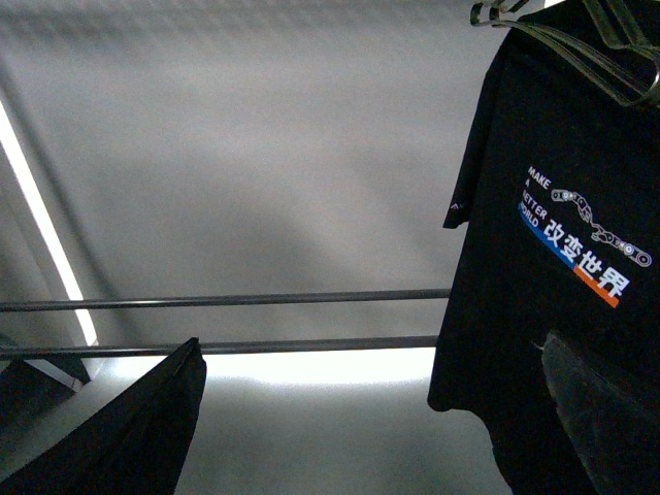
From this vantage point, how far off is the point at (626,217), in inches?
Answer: 17.4
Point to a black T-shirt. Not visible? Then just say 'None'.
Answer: (557,258)
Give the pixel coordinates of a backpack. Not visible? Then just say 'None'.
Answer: None
